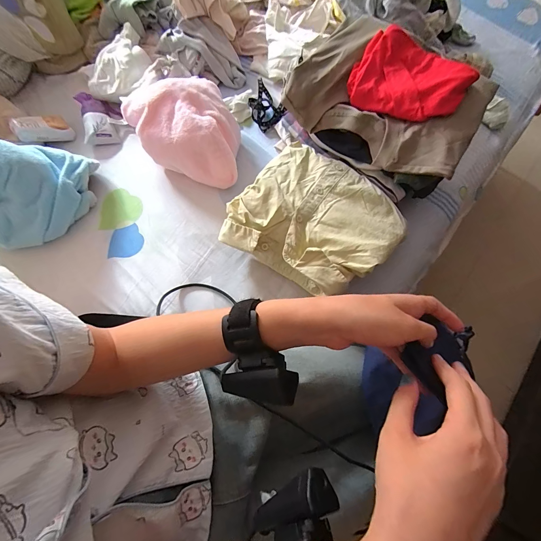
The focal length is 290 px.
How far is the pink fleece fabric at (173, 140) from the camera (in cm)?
56.0
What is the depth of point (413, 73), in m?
0.464
